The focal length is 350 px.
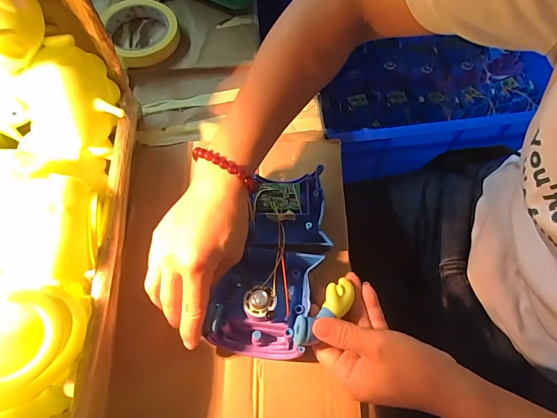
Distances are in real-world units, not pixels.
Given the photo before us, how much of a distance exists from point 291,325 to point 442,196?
32.1 centimetres

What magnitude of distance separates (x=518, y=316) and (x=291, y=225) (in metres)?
0.261

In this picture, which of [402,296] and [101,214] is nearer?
[101,214]

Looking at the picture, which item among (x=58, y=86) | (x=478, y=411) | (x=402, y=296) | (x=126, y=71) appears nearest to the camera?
(x=478, y=411)

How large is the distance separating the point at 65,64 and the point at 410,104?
69.4cm

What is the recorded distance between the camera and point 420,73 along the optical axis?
33.32 inches

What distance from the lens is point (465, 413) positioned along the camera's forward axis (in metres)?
0.228

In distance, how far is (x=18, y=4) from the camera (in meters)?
0.258

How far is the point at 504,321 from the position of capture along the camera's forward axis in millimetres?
367

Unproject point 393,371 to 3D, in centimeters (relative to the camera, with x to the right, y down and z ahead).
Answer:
(7.9, 11.1, 23.7)

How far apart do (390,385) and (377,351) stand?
23mm

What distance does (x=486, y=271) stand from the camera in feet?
1.255

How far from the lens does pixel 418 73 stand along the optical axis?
33.29 inches

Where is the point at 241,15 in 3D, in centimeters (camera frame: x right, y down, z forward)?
(-5.1, -26.7, 48.5)

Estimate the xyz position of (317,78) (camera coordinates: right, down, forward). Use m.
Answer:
(0.034, -0.113, 0.302)

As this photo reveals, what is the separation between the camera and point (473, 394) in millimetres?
229

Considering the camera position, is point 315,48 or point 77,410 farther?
point 315,48

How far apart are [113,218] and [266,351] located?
17.2cm

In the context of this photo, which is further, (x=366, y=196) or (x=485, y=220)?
(x=366, y=196)

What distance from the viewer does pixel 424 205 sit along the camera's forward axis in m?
0.503

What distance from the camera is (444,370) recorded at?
9.17 inches

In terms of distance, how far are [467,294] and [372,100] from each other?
0.535m

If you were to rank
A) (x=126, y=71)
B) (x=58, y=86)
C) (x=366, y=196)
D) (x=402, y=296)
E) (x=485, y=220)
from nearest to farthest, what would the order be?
(x=58, y=86)
(x=485, y=220)
(x=126, y=71)
(x=402, y=296)
(x=366, y=196)
